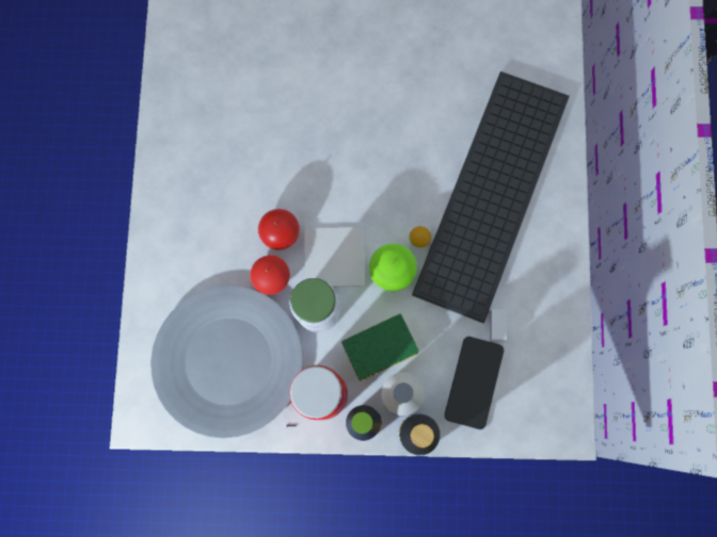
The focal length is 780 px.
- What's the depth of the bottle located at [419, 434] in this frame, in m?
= 1.04
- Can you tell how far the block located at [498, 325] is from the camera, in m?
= 1.27
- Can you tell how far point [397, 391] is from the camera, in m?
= 1.13
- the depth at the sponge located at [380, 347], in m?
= 1.26
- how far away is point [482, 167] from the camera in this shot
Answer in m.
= 1.34
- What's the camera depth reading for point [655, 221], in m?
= 1.32
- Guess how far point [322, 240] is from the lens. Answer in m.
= 1.33
